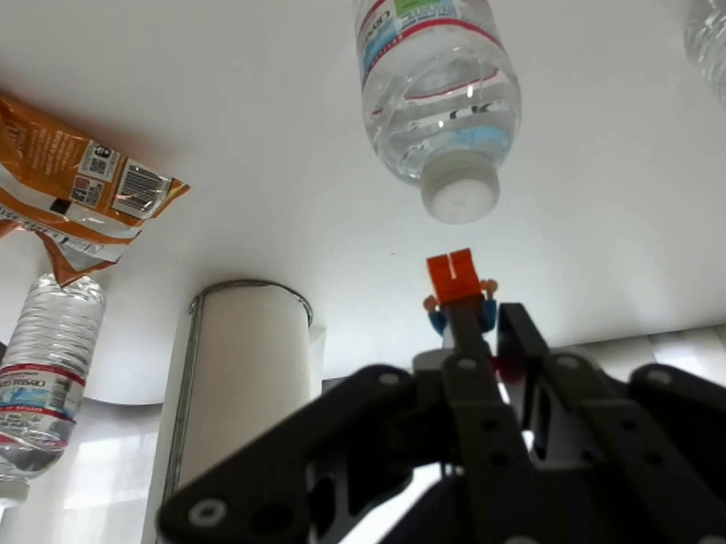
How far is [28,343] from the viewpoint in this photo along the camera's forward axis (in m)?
0.488

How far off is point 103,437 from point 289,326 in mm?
420

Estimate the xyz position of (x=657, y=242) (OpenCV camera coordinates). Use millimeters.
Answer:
(296, -29, 545)

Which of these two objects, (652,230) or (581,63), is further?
(652,230)

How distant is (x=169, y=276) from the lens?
0.547m

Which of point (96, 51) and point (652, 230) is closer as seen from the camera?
point (96, 51)

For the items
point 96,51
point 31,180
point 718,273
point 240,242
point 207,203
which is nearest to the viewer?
point 96,51

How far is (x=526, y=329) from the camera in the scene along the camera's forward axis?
146 mm

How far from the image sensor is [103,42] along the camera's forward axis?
35.3cm

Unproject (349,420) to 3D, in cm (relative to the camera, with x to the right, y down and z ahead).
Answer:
(-0.3, 2.8, 10.5)

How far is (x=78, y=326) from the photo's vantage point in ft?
1.692

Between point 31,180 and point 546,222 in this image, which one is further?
point 546,222

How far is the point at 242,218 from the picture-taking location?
0.487 meters

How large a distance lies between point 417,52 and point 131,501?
74.3cm

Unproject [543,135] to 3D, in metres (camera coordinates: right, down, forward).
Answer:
(0.141, -0.106, 0.427)

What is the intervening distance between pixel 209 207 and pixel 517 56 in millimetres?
271

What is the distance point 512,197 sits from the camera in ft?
1.580

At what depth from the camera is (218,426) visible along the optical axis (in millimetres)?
483

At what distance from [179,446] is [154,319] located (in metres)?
0.169

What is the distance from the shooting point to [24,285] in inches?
21.66

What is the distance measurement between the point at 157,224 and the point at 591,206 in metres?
0.384

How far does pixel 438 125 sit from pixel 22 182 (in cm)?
31.5

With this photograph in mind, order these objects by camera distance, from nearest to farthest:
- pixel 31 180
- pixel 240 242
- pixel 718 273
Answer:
pixel 31 180 → pixel 240 242 → pixel 718 273
